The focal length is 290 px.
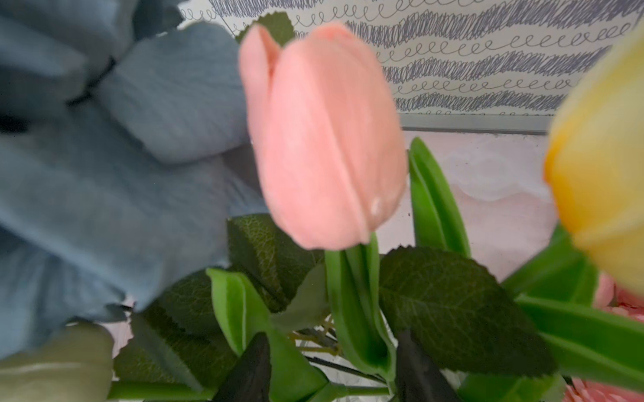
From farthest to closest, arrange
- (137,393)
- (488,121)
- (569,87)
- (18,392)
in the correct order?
1. (488,121)
2. (569,87)
3. (137,393)
4. (18,392)

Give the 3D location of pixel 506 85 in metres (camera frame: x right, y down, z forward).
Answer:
(0.210, -0.122, 0.318)

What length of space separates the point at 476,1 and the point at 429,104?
0.479 feet

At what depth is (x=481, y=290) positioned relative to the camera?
8.4 cm

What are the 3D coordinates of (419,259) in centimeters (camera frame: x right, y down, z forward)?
(3.2, 1.7, 9.5)

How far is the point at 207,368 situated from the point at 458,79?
35.5 centimetres

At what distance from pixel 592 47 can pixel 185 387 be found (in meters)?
0.381

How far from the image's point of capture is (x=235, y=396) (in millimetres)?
72

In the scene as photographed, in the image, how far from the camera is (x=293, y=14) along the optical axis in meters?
0.324

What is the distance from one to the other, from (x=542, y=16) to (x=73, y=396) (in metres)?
0.361

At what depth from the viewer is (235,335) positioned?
0.102m

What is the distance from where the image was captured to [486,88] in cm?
32.9

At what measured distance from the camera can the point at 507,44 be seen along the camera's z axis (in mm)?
273

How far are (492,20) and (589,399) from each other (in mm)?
281

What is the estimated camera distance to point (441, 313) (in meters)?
0.090

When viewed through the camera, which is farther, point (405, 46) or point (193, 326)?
point (405, 46)

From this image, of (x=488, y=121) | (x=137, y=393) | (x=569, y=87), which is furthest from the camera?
(x=488, y=121)

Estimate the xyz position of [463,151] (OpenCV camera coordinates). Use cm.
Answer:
(17.3, -5.7, 34.9)

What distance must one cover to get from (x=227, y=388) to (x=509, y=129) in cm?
39.2

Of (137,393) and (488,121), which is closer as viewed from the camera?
(137,393)

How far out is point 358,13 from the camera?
295 millimetres

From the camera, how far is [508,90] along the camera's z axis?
32.3 cm
